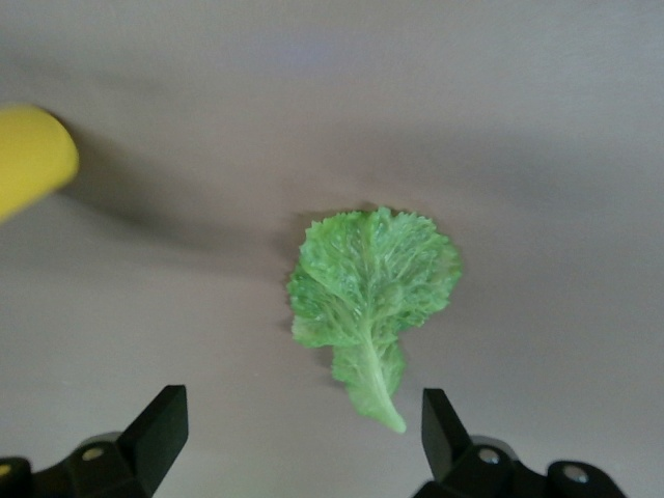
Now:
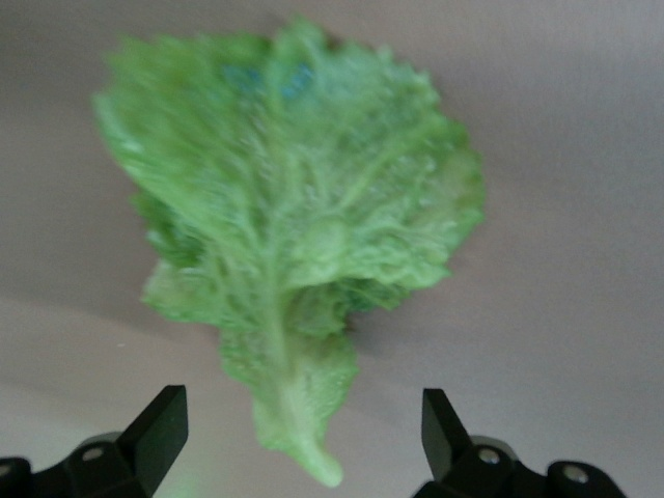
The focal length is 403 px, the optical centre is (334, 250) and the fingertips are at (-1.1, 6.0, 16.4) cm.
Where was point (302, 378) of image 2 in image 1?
[380, 370]
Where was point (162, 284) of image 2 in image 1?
[299, 329]
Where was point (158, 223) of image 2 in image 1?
[297, 296]
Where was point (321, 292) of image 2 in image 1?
[384, 321]
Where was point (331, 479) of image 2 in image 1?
[401, 428]
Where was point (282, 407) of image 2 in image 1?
[374, 386]
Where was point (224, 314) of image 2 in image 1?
[342, 338]
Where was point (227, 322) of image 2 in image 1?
[343, 342]
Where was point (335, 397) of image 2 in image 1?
[395, 381]
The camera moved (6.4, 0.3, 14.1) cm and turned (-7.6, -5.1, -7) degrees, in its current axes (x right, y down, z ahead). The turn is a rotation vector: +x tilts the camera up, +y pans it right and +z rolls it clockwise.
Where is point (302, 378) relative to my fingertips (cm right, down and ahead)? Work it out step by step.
In image 1: (380, 370)
Lens distortion: small
With the camera's turn undone = (380, 370) rotated by (7.6, 5.1, 7) degrees = (403, 322)
Disparity in x = 403 - 302 = 101 px
Pixels from centre = 403 - 334 = 69 px
Depth = (focal length * move right - pixels from centre * move ahead) / disparity = (403 * 6.4 - 69 * 14.1) / 101 = (2579.2 - 972.9) / 101 = 1606.3 / 101 = 15.9 cm
Right of the camera = (x - centre x) * depth / focal length = (302 - 334) * 15.9 / 403 = -1.3 cm
Down from the camera = (y - centre y) * depth / focal length = (378 - 250) * 15.9 / 403 = 5.1 cm
Offset = (right, down, depth) - fingertips = (-1.3, 5.1, 15.9) - (-1.1, 6.0, 16.4) = (-0.2, -0.9, -0.5) cm
Between the fingers? yes
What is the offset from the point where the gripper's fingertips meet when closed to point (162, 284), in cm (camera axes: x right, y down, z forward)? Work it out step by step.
In image 1: (299, 329)
Lens distortion: small
With the camera's turn undone = (299, 329) rotated by (7.6, 5.1, 7) degrees = (329, 272)
Disparity in x = 329 - 162 = 167 px
Pixels from centre = 329 - 334 = -5 px
Depth = (focal length * move right - pixels from centre * move ahead) / disparity = (403 * 6.4 - (-5) * 14.1) / 167 = (2579.2 - (-70.5)) / 167 = 2649.7 / 167 = 15.9 cm
Right of the camera = (x - centre x) * depth / focal length = (162 - 334) * 15.9 / 403 = -6.8 cm
Down from the camera = (y - centre y) * depth / focal length = (284 - 250) * 15.9 / 403 = 1.3 cm
Offset = (right, down, depth) - fingertips = (-6.8, 1.3, 15.9) - (-1.1, 6.0, 16.4) = (-5.7, -4.7, -0.5) cm
Between the fingers? no
